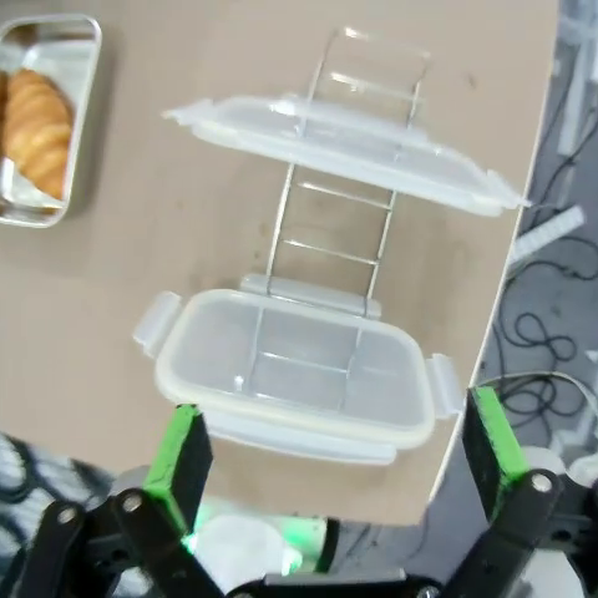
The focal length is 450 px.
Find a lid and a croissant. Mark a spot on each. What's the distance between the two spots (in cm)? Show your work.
Lid: pixel (267, 360), depth ~ 30.2 cm
Croissant: pixel (37, 130), depth ~ 30.3 cm
Gap across the image ~ 28.1 cm
Depth gap = 30.3 - 30.2 = 0.1 cm
Distance = sqrt(gap across the image**2 + depth gap**2) = sqrt(28.1**2 + 0.1**2) = 28.1 cm
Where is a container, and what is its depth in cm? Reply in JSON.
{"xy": [60, 46], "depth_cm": 32.1}
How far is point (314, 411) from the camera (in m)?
0.264
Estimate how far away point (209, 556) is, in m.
0.551
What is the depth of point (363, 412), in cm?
27.4
